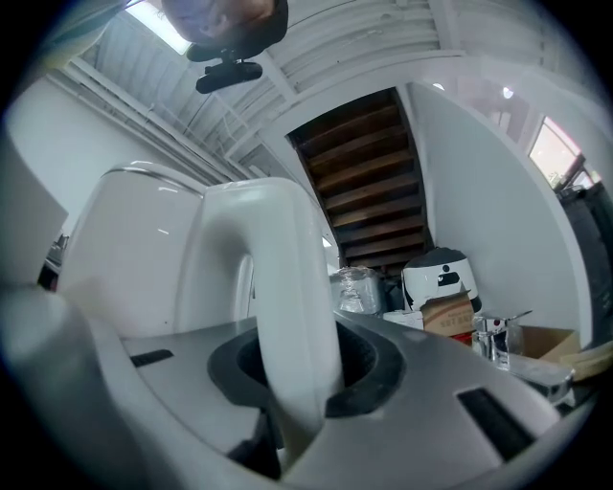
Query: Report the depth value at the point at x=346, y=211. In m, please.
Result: It's about 1.97 m away.
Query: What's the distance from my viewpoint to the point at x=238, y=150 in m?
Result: Looks like 1.55 m.
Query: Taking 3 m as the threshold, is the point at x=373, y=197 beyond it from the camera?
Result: no
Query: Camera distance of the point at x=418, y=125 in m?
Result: Estimated at 1.11 m.
